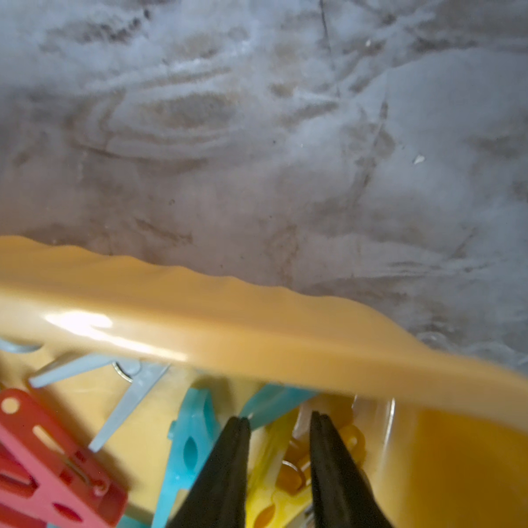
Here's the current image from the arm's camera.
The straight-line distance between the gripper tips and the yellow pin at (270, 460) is 13 millimetres.
